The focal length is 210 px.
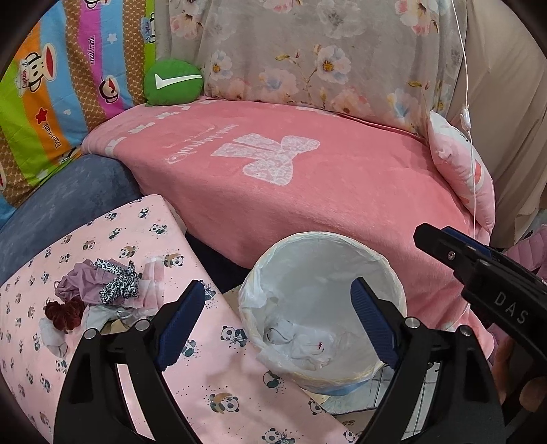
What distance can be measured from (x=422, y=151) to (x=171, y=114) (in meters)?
1.031

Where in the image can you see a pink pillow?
[461, 177]

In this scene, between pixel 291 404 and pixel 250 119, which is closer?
pixel 291 404

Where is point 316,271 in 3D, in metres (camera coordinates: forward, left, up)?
(0.413, -0.076, -0.096)

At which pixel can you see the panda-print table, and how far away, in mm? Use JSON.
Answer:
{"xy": [218, 382], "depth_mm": 188}

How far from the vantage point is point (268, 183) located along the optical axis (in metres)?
0.403

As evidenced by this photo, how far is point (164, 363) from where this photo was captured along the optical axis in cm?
6.1

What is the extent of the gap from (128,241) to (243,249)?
0.848 ft

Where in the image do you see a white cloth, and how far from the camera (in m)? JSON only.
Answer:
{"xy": [315, 351], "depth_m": 0.404}

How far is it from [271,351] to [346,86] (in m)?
0.925

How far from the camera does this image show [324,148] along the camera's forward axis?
54.4cm

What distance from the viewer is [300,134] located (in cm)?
60.6

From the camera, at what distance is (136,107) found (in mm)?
803

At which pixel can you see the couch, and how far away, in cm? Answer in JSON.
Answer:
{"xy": [307, 191], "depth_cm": 39.8}

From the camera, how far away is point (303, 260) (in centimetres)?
38.6

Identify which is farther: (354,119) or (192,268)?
(354,119)

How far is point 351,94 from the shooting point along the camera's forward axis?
0.728m

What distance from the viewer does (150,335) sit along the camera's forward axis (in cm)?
6.7

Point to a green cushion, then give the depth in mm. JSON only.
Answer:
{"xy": [173, 82], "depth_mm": 830}

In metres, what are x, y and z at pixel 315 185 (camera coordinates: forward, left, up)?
(0.415, -0.075, 0.077)

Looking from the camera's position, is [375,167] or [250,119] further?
[250,119]

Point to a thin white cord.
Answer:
[469, 137]

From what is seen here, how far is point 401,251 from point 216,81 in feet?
3.678
